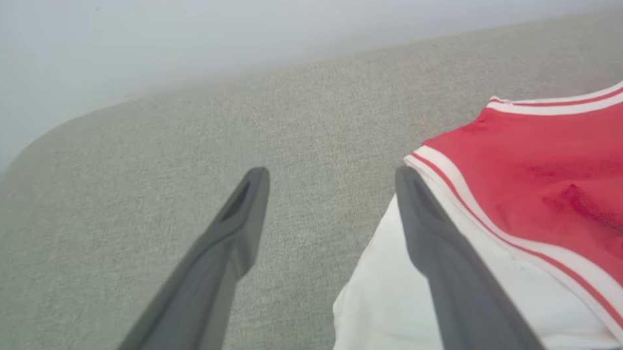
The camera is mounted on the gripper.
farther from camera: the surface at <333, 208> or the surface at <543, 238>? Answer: the surface at <333, 208>
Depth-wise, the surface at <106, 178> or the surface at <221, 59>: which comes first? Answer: the surface at <106, 178>
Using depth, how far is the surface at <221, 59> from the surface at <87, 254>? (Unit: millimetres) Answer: 345mm
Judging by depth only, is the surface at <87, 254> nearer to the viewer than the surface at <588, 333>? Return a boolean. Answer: false
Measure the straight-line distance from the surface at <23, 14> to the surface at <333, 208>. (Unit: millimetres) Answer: 499mm
